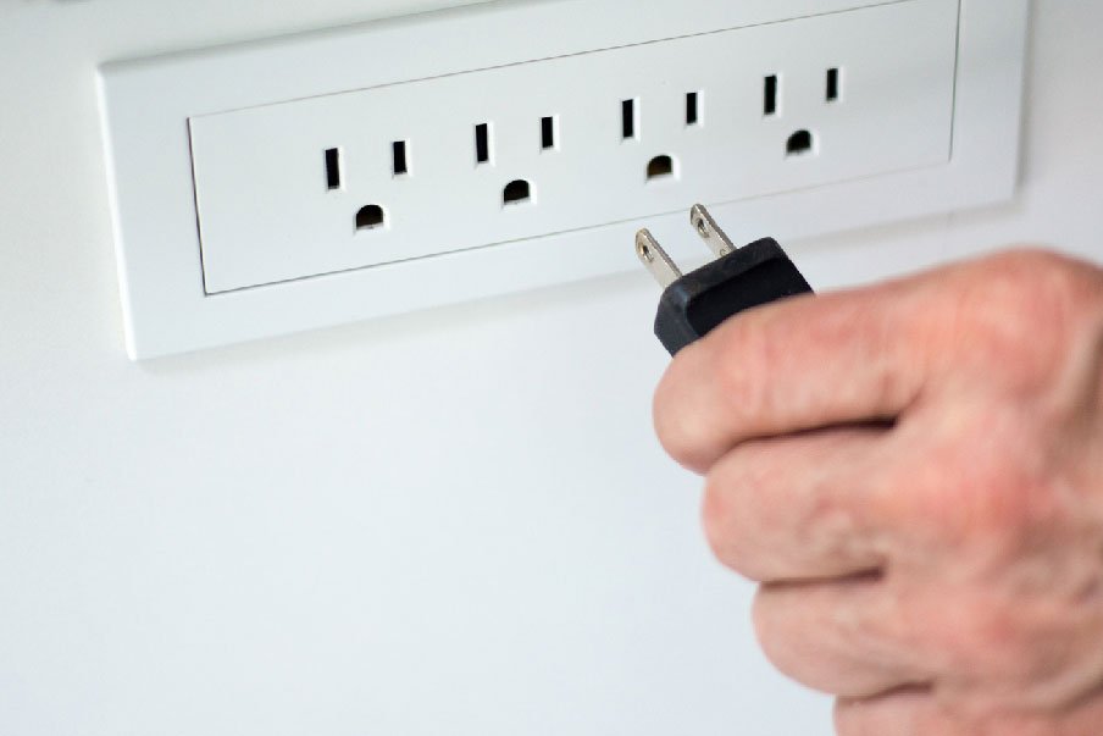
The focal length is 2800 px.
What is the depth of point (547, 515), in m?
0.600
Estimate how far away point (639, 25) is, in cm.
54.0
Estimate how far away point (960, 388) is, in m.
0.456
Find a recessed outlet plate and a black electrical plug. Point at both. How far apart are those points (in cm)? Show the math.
Recessed outlet plate: at (556, 134), depth: about 54.5 cm
Black electrical plug: at (715, 281), depth: about 50.3 cm
Offset across the image: about 4.1 cm
Depth offset = 54.5 - 50.3 = 4.2 cm
Straight-line distance = sqrt(offset across the image^2 + depth offset^2) = sqrt(4.1^2 + 4.2^2) = 5.9 cm
